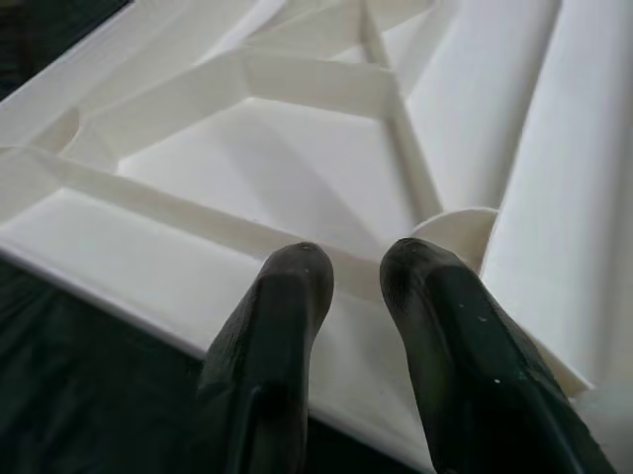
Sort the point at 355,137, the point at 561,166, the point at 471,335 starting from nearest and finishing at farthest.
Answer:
the point at 471,335, the point at 561,166, the point at 355,137

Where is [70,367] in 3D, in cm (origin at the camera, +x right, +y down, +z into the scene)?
(-9.0, 4.7, 14.3)

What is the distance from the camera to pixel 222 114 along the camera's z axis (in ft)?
0.686

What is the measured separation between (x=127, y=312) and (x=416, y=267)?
10.9cm

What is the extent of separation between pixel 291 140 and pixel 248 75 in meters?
0.051

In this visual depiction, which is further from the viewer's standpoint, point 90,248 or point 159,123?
point 159,123

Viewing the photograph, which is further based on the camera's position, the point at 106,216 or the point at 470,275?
the point at 106,216

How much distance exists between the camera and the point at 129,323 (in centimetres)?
14.6

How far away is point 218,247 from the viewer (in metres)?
0.152

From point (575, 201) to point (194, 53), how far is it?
8.24 inches

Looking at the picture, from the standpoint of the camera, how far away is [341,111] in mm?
194

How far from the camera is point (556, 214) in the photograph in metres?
0.139

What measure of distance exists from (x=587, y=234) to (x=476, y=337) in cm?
10.2

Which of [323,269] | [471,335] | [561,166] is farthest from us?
[561,166]

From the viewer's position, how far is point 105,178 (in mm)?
174

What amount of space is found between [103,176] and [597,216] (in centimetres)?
19.8

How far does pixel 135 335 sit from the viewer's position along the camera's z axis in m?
0.143

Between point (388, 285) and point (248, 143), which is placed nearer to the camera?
point (388, 285)

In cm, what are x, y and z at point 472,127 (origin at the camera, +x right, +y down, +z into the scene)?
(6.4, -4.7, 16.4)

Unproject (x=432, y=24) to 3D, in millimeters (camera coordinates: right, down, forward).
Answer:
(62, -117, 213)

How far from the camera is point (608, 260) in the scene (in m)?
0.129

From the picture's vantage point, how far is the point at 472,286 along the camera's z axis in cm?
7.0

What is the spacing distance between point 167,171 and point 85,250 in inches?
2.02
